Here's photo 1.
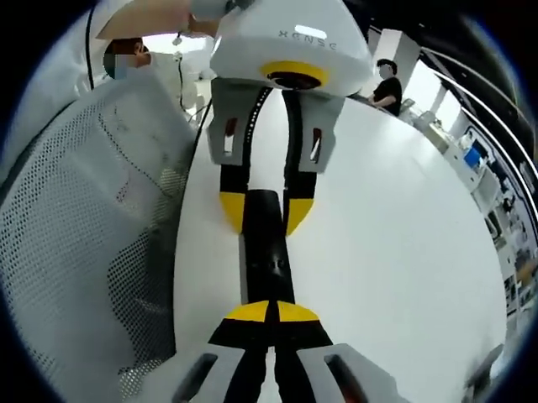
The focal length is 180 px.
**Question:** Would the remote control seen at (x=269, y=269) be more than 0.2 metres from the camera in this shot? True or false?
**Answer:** false

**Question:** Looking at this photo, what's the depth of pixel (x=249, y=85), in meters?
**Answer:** 0.090

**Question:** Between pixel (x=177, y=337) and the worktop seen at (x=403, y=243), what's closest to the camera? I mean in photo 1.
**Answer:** pixel (x=177, y=337)

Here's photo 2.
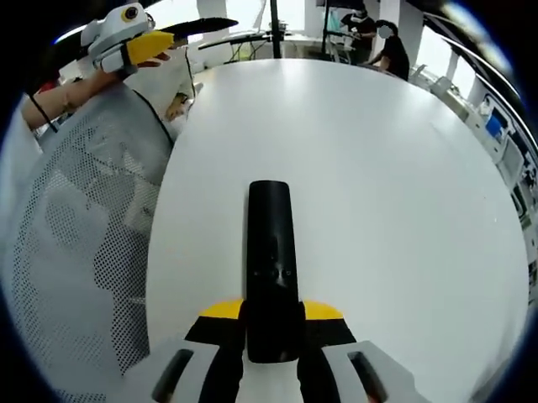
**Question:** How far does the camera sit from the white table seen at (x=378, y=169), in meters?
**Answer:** 0.188

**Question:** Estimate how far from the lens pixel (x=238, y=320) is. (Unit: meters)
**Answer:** 0.080

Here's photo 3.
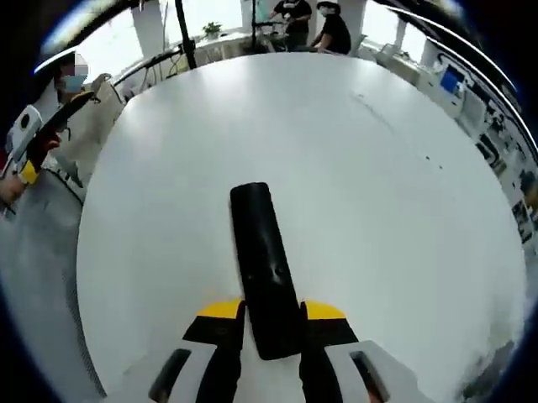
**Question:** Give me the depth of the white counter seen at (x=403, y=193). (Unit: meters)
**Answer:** 0.175

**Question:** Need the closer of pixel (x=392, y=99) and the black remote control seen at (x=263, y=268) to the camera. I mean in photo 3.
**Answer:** black remote control seen at (x=263, y=268)

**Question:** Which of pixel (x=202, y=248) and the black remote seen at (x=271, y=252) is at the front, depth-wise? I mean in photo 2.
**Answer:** black remote seen at (x=271, y=252)

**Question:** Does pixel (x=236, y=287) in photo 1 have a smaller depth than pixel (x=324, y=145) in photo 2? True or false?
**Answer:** true

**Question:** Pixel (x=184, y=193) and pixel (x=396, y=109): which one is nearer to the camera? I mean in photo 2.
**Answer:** pixel (x=184, y=193)

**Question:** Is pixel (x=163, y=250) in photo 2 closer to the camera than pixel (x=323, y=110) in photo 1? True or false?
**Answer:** false

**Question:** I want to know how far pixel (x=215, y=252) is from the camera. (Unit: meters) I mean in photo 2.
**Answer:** 0.149

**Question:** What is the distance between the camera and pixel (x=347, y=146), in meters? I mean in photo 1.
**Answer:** 0.312

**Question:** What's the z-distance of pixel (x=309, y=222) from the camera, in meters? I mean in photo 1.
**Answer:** 0.193

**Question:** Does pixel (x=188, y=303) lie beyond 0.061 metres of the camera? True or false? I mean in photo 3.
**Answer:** true

